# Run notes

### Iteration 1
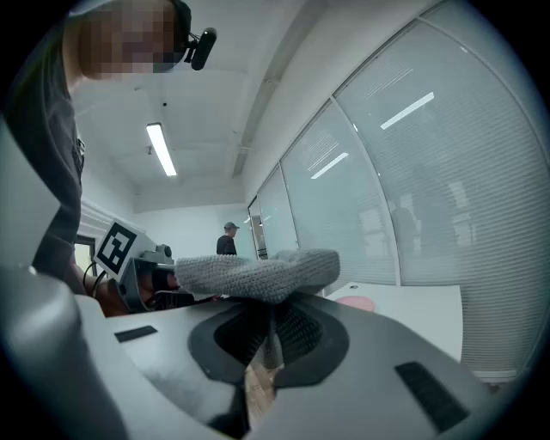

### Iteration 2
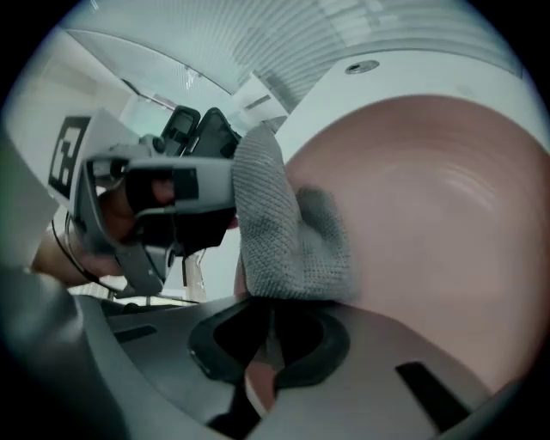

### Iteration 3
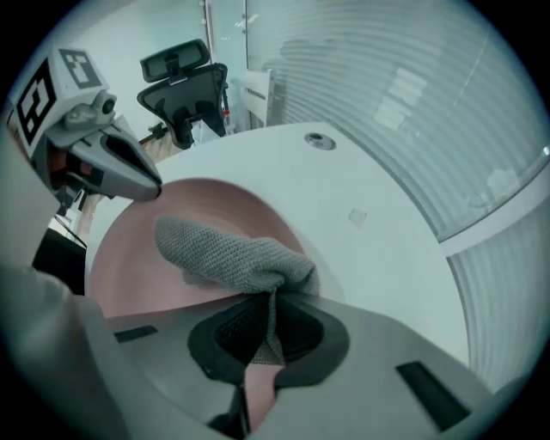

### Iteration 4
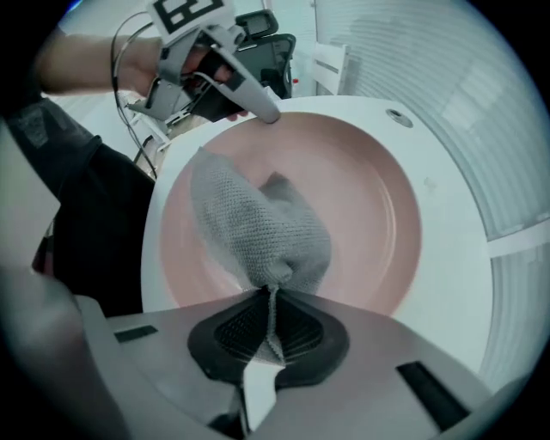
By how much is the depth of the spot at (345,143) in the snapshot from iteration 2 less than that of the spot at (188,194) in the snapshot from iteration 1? 2.85 meters
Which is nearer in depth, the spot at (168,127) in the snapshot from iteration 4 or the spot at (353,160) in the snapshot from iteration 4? The spot at (353,160) in the snapshot from iteration 4
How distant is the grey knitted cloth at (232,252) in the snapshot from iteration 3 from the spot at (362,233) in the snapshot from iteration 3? 0.15 meters
